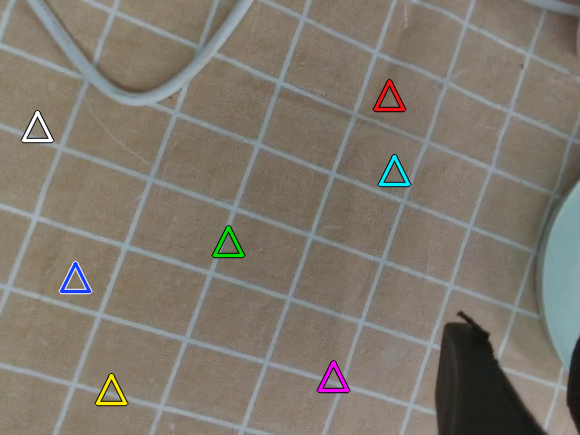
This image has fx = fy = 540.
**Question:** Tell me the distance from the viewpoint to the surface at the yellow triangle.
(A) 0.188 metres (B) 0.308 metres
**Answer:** (B) 0.308 metres

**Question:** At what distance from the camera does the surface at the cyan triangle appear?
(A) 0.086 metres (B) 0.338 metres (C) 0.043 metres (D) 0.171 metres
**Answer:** (B) 0.338 metres

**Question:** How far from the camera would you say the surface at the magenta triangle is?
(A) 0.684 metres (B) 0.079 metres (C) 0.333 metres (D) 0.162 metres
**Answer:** (C) 0.333 metres

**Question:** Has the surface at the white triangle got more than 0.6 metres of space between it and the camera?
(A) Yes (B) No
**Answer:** (B) No

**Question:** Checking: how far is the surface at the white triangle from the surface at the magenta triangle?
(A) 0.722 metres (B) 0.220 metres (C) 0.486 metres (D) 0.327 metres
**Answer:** (B) 0.220 metres

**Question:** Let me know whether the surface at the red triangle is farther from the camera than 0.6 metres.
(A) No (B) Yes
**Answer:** (A) No

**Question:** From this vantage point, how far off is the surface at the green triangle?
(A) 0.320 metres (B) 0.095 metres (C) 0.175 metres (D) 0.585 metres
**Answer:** (A) 0.320 metres

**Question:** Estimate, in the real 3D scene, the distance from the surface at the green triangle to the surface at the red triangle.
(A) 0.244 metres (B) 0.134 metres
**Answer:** (B) 0.134 metres

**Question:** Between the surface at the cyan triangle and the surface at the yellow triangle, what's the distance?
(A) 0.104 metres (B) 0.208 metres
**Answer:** (B) 0.208 metres

